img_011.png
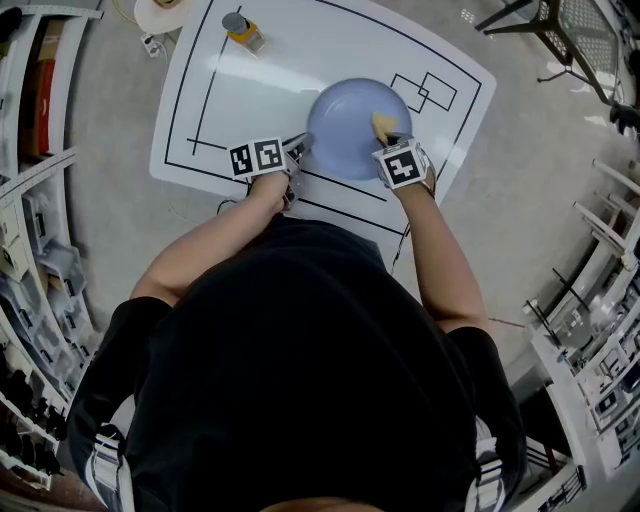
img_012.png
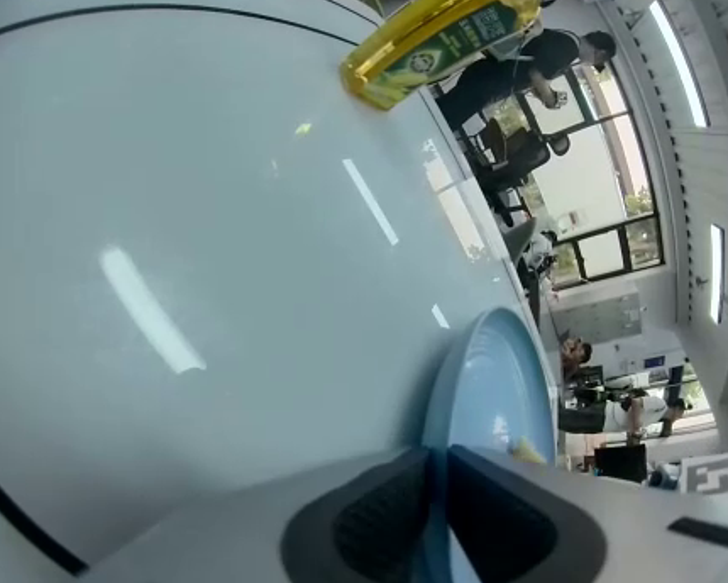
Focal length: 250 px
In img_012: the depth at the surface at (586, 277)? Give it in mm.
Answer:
3444 millimetres
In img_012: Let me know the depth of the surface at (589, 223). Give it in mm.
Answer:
3100 millimetres
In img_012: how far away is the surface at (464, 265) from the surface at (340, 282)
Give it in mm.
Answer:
159 millimetres
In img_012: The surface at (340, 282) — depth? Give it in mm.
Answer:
129 millimetres
